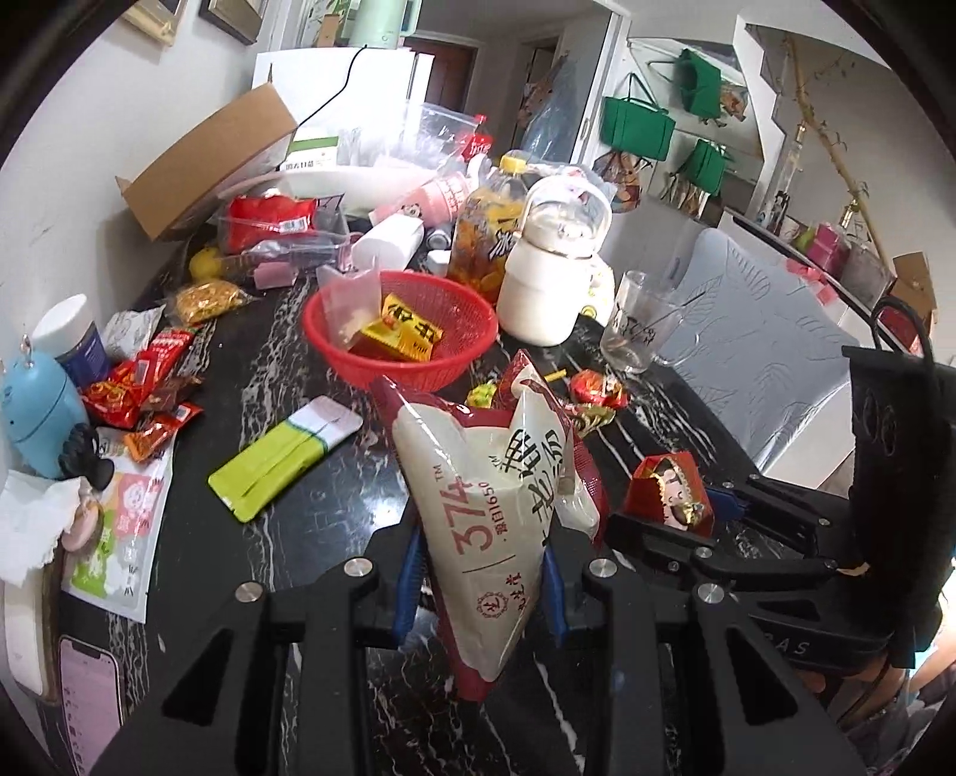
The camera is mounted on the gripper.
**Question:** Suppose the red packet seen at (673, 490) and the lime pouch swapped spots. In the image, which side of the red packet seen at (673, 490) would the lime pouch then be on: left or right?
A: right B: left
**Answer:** A

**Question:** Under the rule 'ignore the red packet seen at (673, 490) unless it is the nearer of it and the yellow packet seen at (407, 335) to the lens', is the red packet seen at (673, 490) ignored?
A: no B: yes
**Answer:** A

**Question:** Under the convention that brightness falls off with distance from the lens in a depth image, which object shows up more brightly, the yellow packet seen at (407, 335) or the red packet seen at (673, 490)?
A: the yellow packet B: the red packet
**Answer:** B

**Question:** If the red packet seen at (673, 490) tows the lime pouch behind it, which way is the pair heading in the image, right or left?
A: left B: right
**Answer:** B

